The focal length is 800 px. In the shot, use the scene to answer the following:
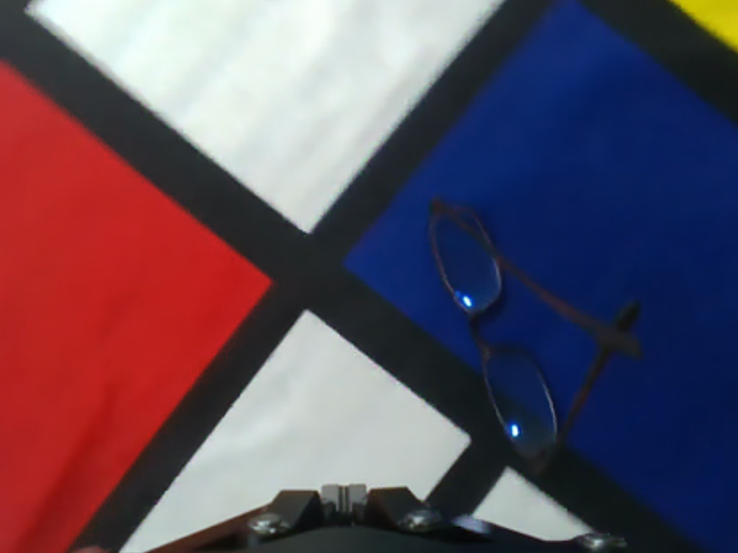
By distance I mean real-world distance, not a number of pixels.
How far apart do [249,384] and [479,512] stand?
0.121m

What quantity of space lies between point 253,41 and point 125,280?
12.5cm

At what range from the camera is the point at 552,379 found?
366 mm

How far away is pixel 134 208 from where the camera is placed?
0.373m

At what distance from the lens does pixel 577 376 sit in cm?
36.6

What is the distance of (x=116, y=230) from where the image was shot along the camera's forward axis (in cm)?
37.3

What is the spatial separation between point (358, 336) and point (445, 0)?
0.158 meters

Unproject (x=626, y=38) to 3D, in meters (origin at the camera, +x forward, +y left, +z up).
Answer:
(0.362, -0.115, 0.106)

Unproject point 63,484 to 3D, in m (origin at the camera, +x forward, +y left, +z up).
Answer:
(0.376, 0.143, -0.097)

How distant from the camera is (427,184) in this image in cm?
36.7

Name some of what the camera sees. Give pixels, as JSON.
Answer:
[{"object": "glasses", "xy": [505, 347]}]

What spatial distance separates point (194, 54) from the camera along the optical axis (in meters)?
0.371

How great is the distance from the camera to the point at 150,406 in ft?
1.226

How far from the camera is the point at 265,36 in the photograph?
14.54 inches

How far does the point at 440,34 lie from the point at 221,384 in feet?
0.621
